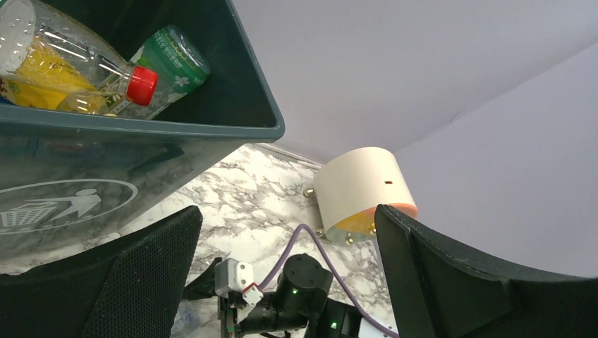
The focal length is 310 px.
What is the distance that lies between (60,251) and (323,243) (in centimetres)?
58.3

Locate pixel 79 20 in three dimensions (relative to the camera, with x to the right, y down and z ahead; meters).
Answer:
(-0.273, -0.188, 0.371)

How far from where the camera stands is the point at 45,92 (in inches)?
10.28

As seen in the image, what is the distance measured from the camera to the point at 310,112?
2.589ft

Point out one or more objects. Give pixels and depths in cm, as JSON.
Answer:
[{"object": "green bottle", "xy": [173, 60], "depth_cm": 29.6}, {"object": "red cap", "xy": [142, 86], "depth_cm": 26.6}]

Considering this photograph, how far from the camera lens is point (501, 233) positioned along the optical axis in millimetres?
838

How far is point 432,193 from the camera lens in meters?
0.988

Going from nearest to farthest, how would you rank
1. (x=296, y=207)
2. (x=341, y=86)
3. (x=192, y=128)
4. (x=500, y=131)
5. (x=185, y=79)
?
(x=192, y=128), (x=185, y=79), (x=341, y=86), (x=296, y=207), (x=500, y=131)

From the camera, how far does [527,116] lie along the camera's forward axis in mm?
852

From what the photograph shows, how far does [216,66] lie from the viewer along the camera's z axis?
34.2 centimetres

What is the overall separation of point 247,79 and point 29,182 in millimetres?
201

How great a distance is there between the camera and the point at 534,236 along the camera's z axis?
0.789m

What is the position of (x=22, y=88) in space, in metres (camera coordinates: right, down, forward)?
(-0.243, -0.073, 0.263)

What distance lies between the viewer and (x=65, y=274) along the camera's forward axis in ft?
0.226

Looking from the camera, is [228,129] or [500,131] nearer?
[228,129]

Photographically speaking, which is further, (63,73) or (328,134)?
(328,134)

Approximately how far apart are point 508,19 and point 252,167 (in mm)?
657

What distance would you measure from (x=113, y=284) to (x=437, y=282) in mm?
87
